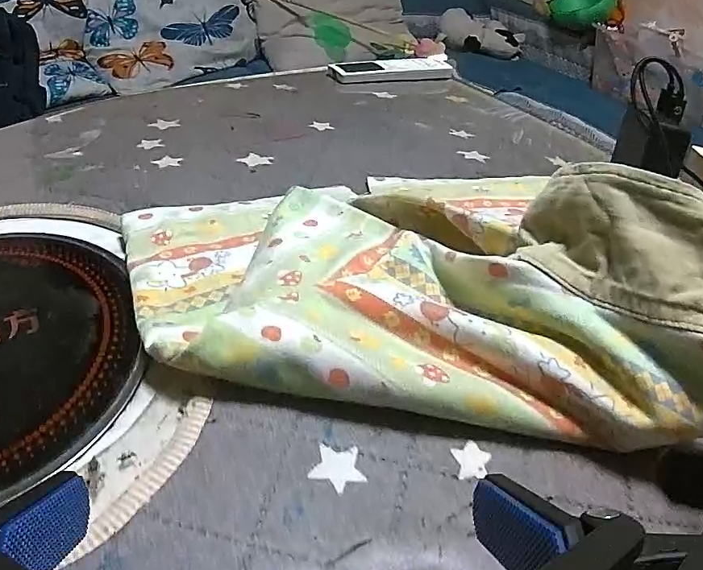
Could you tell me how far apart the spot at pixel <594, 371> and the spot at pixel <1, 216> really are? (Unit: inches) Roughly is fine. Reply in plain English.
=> Straight-line distance, the spot at pixel <594, 371> to the spot at pixel <1, 216>: 15 in.
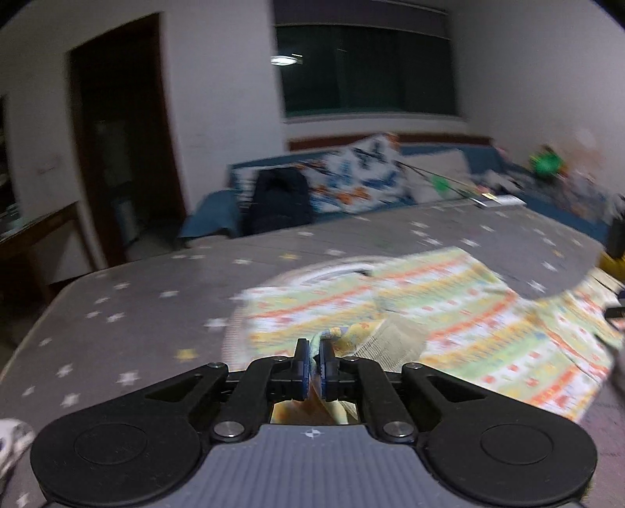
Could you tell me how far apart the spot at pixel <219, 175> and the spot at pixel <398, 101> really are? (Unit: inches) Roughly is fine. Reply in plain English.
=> Straight-line distance, the spot at pixel <219, 175> to the spot at pixel <398, 101>: 78 in.
